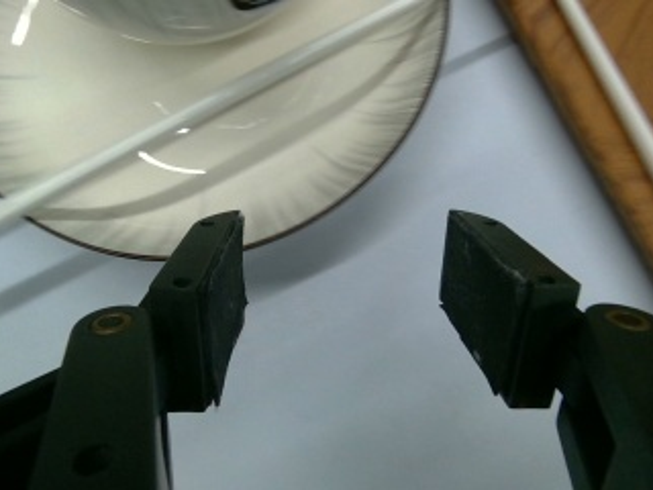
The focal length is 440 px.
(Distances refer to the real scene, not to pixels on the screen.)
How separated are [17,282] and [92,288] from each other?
0.099 ft

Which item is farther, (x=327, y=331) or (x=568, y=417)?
(x=327, y=331)

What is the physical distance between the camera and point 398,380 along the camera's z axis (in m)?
0.16

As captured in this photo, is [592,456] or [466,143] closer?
[592,456]

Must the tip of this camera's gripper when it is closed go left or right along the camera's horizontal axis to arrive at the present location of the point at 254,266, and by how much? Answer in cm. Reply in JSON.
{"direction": "left", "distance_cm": 3.4}

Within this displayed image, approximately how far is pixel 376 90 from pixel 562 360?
11.9cm

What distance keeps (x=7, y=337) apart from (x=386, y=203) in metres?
0.15

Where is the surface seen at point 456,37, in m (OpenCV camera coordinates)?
(0.052, -0.083, 0.178)

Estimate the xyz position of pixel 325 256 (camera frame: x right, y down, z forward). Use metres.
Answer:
(0.000, 0.004, 0.167)

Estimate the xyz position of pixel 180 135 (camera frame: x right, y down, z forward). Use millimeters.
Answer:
(-56, -42, 170)

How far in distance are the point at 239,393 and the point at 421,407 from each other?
67 millimetres

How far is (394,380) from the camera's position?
0.16 m

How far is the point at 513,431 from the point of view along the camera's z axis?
161 mm

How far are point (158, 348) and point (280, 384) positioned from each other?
0.10 metres

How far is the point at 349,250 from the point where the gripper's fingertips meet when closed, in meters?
0.05

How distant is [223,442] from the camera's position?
16.1 centimetres

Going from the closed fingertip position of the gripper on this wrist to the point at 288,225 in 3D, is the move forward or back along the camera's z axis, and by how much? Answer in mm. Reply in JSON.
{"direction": "forward", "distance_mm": 29}

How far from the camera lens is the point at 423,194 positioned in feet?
0.56

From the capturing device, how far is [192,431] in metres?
0.16

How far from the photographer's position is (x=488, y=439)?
0.16 meters

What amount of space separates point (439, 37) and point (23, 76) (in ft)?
0.51

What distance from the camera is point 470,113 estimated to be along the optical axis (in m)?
0.17

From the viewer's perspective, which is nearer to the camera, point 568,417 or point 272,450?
point 568,417

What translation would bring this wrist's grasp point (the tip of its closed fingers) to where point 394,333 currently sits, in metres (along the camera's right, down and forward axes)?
(0.018, 0.025, 0.051)

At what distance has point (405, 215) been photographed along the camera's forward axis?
0.553ft
